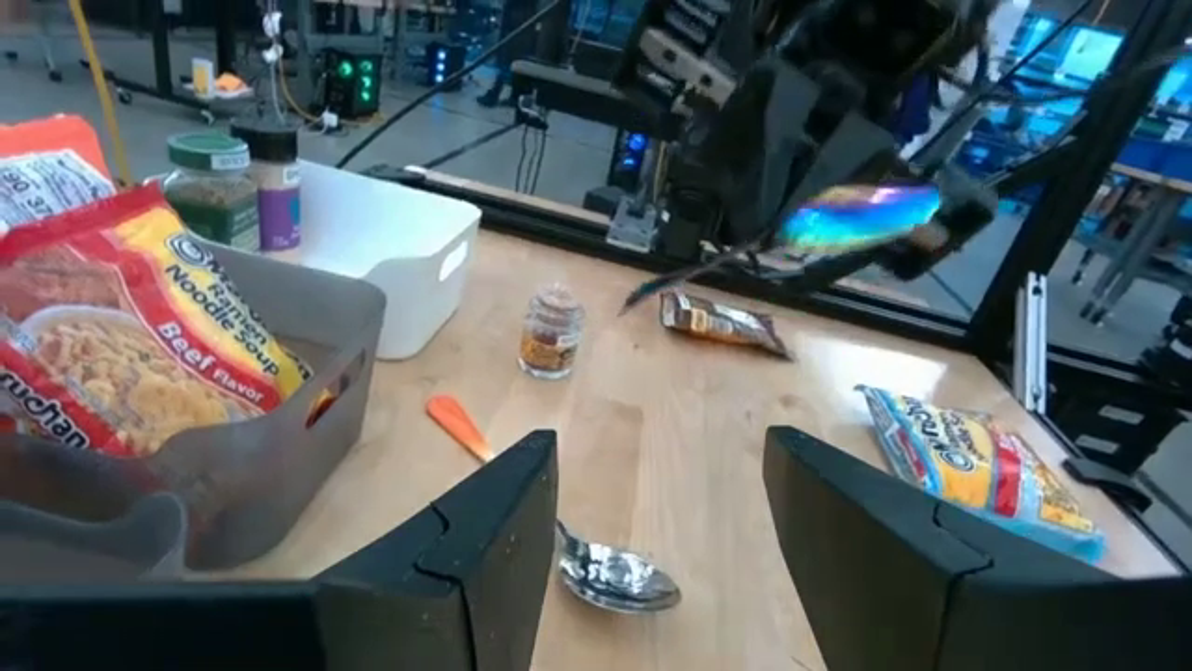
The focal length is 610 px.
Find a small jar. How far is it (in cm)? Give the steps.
Location: (550, 334)
Edges: (544, 377), (559, 287)
Size in pixels = sqrt((559 - 544)**2 + (377 - 287)**2) = 91 px
Real size ~ 6.5 cm
Distance = focal length * real size / size in pixels = 610 * 6.5 / 91 = 43.6 cm
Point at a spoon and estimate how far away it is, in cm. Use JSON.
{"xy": [619, 576], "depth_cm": 27.1}
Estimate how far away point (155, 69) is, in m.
3.612
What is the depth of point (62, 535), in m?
0.194
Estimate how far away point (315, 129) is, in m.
3.895
